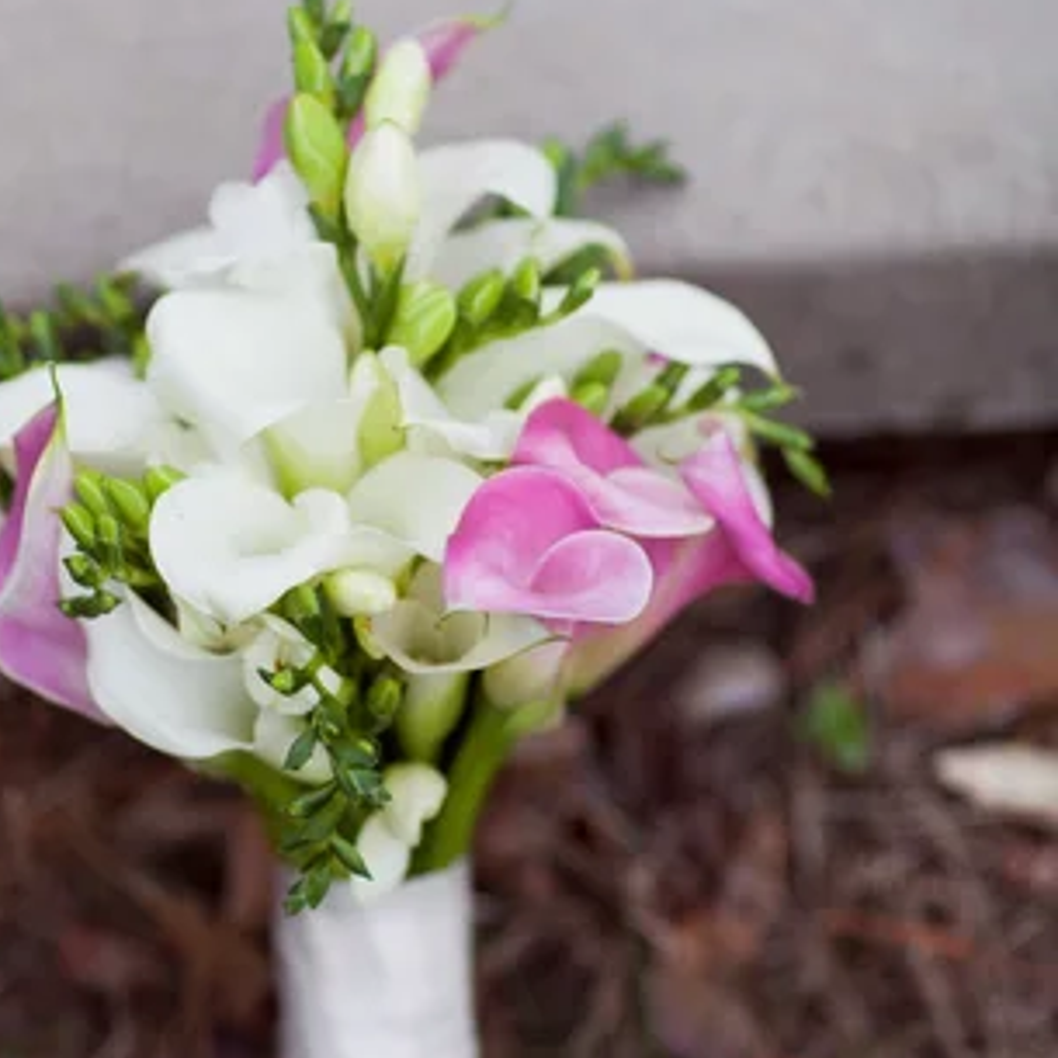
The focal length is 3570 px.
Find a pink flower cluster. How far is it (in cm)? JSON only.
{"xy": [612, 532], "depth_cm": 85.8}
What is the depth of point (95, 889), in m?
1.16
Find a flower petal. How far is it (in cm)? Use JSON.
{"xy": [36, 577], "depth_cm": 90.0}
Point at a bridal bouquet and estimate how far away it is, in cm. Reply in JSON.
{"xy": [355, 577], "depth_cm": 86.5}
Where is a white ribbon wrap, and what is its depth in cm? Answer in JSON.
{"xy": [379, 1031], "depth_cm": 100.6}
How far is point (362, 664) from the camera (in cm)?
89.7
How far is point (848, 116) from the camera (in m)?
1.06
